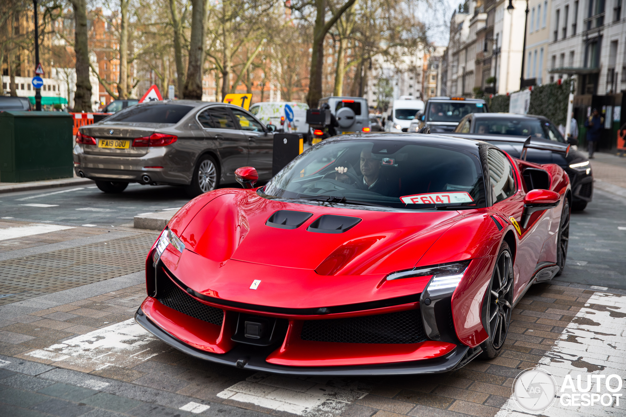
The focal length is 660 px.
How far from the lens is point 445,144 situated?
185 inches

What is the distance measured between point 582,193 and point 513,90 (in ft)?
205

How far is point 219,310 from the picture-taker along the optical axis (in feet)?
11.2

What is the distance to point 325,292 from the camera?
125 inches

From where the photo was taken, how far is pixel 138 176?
10.3 metres

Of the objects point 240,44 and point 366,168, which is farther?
point 240,44

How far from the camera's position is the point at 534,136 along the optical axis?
11438 millimetres

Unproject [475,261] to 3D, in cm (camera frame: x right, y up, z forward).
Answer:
(85, -27, 342)

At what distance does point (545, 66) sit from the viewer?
160ft

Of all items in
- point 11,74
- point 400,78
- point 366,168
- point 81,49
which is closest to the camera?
point 366,168

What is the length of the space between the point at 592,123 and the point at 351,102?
10.2m

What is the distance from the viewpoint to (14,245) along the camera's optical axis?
22.4 feet

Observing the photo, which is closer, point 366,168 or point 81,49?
point 366,168

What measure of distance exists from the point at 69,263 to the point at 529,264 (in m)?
4.01

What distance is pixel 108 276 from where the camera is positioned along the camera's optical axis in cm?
557

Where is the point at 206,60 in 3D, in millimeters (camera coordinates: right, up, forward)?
(-10701, 14900, 66000)

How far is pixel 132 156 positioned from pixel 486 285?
7864 millimetres

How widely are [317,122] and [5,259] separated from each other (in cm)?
923

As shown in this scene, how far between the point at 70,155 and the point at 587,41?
3418cm

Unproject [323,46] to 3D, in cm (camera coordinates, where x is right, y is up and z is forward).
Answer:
(73, 1088, 4384)

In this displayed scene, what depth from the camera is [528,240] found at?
4738mm

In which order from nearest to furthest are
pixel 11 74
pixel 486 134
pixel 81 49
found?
pixel 486 134, pixel 81 49, pixel 11 74

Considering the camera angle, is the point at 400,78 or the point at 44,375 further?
the point at 400,78
